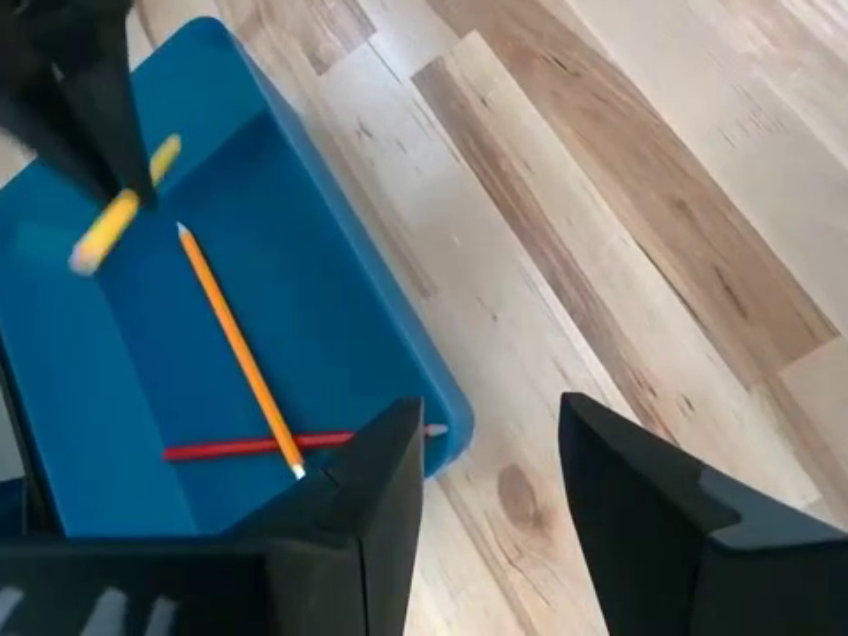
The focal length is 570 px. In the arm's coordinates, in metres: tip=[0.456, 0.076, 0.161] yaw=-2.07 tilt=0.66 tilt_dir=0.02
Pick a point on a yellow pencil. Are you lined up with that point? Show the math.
Yellow pencil: pixel (278, 424)
Spot straight below the gripper: (595, 428)
Error right in the picture ≈ -0.161 m
Error up in the picture ≈ 0.001 m
Picture right, in the arm's axes = (cos(yaw), sin(yaw)) = (cos(-2.07), sin(-2.07)) = (-0.479, -0.878)
Picture up, in the arm's axes = (-sin(yaw), cos(yaw)) = (0.878, -0.479)
Move = error right * picture right + error up * picture up = -0.161 * (-0.479, -0.878) + 0.001 * (0.878, -0.479) = (0.078, 0.141) m
Target = tip + move = (0.456, 0.076) + (0.078, 0.141) = (0.534, 0.217) m
Distance to move = sqrt(0.078^2 + 0.141^2) = 0.161 m
Lined up (within 0.02 m)? 0.161 >= 0.02, so no
